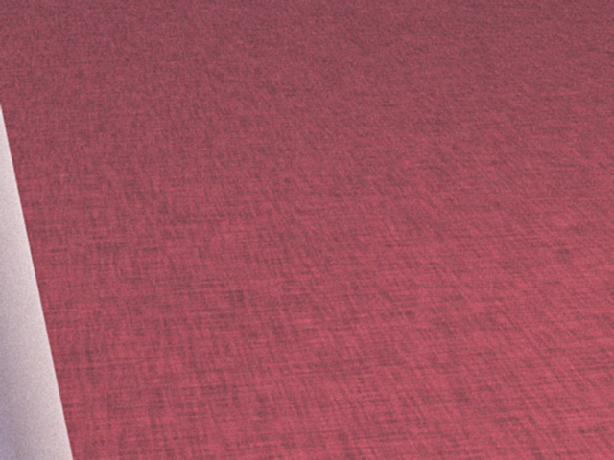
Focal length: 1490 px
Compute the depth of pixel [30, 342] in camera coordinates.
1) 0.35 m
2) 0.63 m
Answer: 2) 0.63 m
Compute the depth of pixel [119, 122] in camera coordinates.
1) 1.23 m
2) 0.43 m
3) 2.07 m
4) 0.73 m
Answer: 3) 2.07 m
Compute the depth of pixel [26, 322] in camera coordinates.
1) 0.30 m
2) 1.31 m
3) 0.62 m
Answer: 3) 0.62 m
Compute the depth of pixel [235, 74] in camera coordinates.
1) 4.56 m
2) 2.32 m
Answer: 2) 2.32 m
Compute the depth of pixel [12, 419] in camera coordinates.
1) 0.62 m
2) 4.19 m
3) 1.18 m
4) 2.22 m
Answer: 1) 0.62 m
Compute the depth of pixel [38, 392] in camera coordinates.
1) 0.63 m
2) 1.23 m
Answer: 1) 0.63 m
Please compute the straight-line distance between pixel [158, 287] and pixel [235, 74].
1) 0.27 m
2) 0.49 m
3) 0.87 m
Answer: 3) 0.87 m
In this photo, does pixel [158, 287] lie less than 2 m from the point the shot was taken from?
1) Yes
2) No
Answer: 1) Yes
